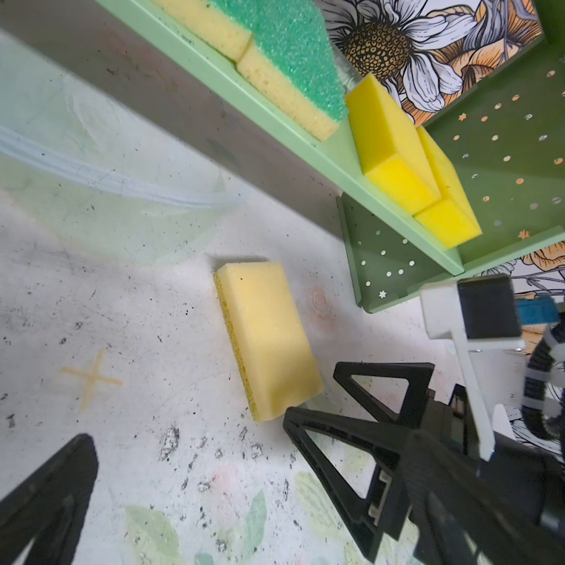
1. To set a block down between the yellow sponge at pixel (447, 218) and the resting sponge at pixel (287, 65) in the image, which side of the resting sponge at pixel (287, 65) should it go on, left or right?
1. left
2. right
2
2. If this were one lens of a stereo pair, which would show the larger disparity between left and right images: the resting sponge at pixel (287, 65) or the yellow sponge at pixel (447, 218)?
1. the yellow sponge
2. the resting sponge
2
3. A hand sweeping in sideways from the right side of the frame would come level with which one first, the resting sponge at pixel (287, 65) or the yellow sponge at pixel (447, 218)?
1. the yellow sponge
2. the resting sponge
1
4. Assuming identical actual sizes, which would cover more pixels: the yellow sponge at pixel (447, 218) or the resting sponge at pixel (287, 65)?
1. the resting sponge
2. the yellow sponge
1
